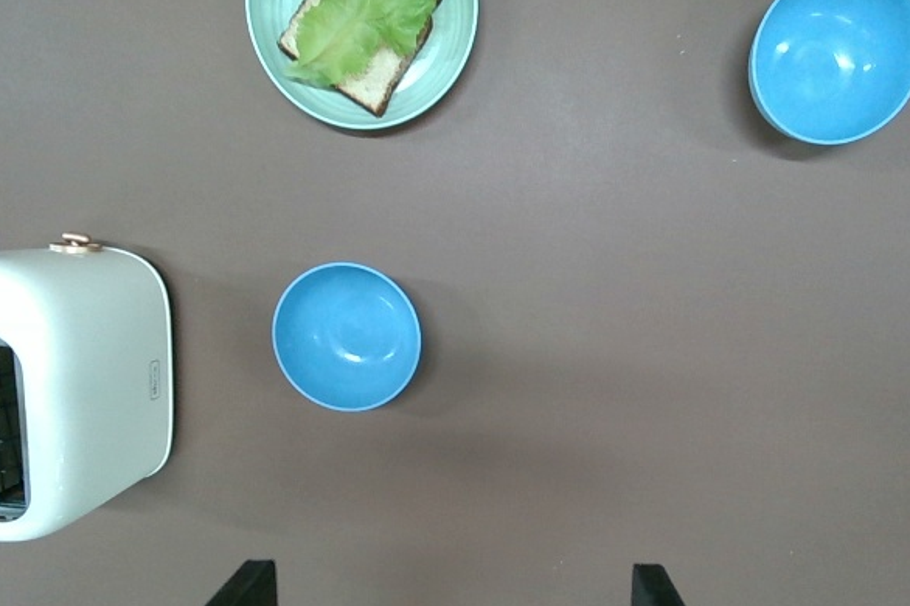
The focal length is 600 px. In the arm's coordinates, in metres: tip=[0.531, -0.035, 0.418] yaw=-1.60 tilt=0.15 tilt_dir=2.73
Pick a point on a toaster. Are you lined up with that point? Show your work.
Toaster: pixel (81, 306)
Going straight down, the gripper lands at: (509, 313)
Gap right in the image ≈ -0.332 m
Gap up in the image ≈ 0.029 m
Image right, in the arm's axes = (cos(yaw), sin(yaw)) = (cos(-1.60), sin(-1.60)) = (-0.029, -1.000)
Image up, in the arm's axes = (-sin(yaw), cos(yaw)) = (1.000, -0.029)
Move = gap right × image right + gap up × image up = -0.332 × (-0.029, -1.000) + 0.029 × (1.000, -0.029) = (0.039, 0.331) m
Goal = tip + move = (0.531, -0.035) + (0.039, 0.331) = (0.570, 0.296) m
Length of the move = √(0.039² + 0.331²) = 0.333 m
Lined up (within 0.02 m)? 0.333 ≥ 0.02, so no
